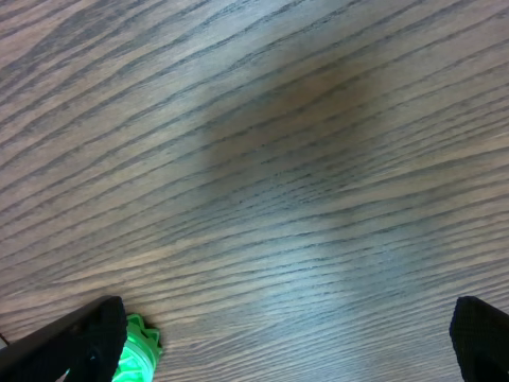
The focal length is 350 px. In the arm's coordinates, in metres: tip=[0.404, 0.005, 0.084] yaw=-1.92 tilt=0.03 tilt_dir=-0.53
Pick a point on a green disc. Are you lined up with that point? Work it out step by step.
Green disc: at (137, 351)
Where the gripper would land: (283, 189)
Error right in the image: about -0.083 m
Error up in the image: about -0.095 m
Image right, in the arm's axes = (cos(yaw), sin(yaw)) = (cos(-1.92), sin(-1.92)) = (-0.342, -0.940)
Image up, in the arm's axes = (-sin(yaw), cos(yaw)) = (0.940, -0.342)
Move = error right * image right + error up * image up = -0.083 * (-0.342, -0.940) + (-0.095) * (0.940, -0.342) = (-0.061, 0.111) m
Target = tip + move = (0.404, 0.005) + (-0.061, 0.111) = (0.343, 0.116) m
Distance to move = sqrt((-0.061)^2 + 0.111^2) = 0.127 m
Lined up (within 0.02 m)? 0.127 >= 0.02, so no
